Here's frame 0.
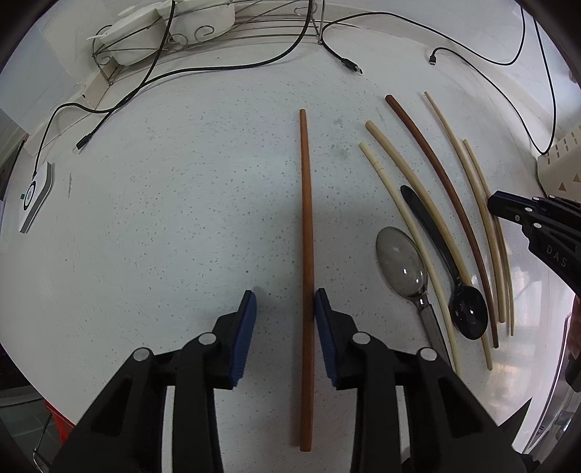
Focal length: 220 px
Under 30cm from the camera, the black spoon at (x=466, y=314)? Yes
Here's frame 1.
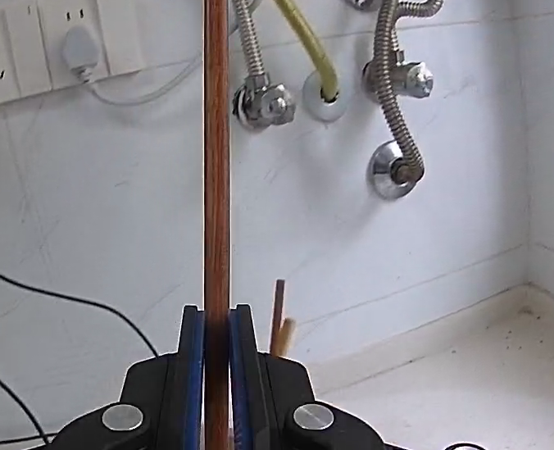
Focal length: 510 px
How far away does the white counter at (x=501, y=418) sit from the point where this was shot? Approximately 47.9cm
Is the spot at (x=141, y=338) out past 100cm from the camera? No
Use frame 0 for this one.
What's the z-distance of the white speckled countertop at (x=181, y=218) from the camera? Approximately 14.6cm
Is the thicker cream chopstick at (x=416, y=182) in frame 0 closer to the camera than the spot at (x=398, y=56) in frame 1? Yes
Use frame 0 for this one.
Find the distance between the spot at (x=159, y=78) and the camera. Approximately 17.2cm
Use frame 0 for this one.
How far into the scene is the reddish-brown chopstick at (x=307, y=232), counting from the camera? Approximately 14.3cm
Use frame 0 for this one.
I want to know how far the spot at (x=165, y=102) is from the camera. Approximately 17.4cm
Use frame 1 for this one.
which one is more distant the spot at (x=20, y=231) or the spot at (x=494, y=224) The spot at (x=494, y=224)
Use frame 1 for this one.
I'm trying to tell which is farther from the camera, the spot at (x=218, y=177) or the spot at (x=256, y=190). The spot at (x=256, y=190)
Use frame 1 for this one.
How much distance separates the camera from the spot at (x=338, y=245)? Approximately 55.9cm
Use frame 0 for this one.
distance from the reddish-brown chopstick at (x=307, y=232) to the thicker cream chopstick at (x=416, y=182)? Approximately 9.7cm
